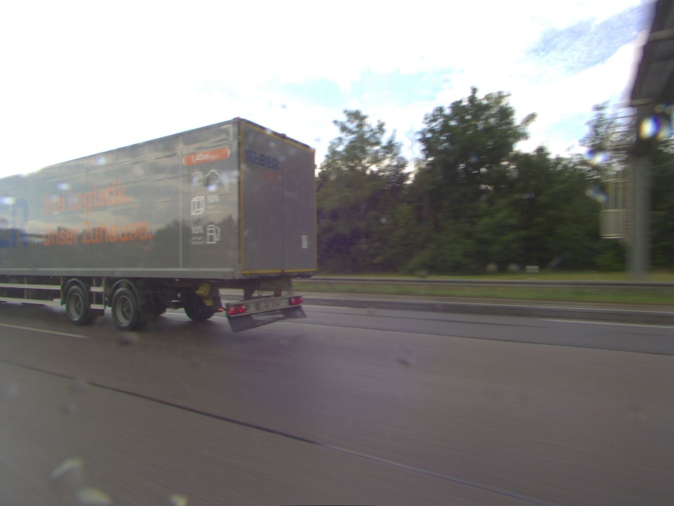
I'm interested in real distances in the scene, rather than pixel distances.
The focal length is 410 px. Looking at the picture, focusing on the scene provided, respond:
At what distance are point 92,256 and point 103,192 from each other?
144 centimetres

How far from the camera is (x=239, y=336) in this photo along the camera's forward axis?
333 inches

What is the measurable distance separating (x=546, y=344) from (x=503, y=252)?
70.0ft

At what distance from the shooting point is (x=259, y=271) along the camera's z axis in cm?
723

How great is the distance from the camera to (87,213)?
992 centimetres

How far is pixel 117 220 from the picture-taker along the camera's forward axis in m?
9.43

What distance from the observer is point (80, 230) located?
32.7 feet

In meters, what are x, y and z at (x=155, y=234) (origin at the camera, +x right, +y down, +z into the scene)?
(-3.83, -0.38, 8.65)

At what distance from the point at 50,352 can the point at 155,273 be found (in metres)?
2.27

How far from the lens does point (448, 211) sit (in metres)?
30.7

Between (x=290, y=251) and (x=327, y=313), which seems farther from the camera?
(x=327, y=313)

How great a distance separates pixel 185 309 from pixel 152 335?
46.2 inches

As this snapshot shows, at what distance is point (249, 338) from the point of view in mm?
7815

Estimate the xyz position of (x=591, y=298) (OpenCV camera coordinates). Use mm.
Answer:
(10009, 1722, 16439)

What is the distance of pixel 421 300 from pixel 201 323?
10016 mm

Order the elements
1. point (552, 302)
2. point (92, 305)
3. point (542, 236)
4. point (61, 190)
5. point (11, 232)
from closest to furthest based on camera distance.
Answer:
1. point (92, 305)
2. point (61, 190)
3. point (11, 232)
4. point (552, 302)
5. point (542, 236)

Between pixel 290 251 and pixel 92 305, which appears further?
pixel 92 305

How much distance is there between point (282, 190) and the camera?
276 inches

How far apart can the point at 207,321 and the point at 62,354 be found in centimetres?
391

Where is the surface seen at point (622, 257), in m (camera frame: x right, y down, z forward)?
(18.58, 0.26, 27.32)

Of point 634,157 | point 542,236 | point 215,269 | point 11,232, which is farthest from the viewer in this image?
point 542,236

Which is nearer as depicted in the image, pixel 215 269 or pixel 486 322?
pixel 215 269

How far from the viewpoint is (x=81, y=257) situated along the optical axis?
9.60 m
